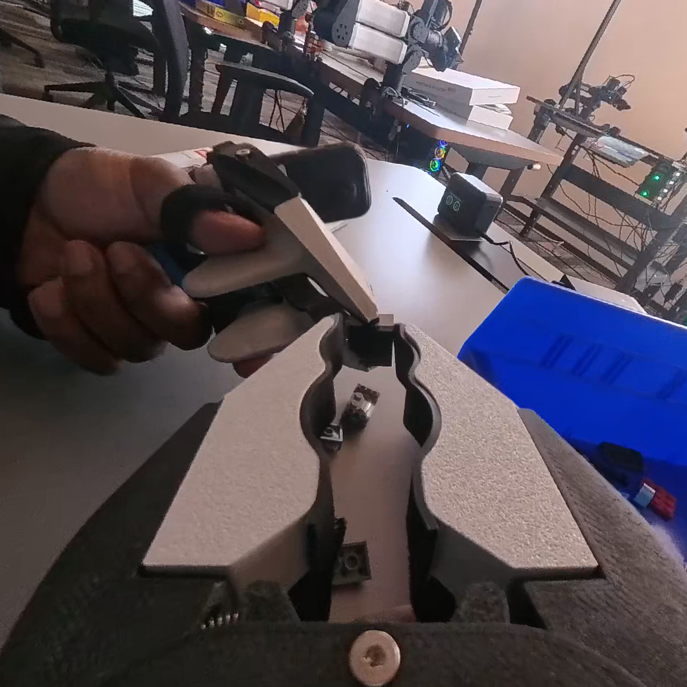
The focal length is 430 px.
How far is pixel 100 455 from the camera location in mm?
200

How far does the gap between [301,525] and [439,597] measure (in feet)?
0.50

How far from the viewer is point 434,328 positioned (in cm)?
37.2

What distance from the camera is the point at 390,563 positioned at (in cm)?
19.3

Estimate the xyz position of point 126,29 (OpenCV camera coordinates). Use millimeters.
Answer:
(-1269, -1856, 2767)

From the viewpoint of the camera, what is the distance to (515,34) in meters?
3.61

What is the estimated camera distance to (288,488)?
0.08m

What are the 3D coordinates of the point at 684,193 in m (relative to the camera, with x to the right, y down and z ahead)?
(1.929, -0.838, 2.310)

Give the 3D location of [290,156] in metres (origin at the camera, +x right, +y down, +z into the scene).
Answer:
(-0.030, -0.112, 0.269)

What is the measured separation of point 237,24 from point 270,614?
8.721ft

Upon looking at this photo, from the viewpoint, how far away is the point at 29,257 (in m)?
0.22

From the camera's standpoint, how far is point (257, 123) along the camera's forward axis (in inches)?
50.40

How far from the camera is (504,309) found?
0.25 meters

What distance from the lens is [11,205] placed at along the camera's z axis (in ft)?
0.72
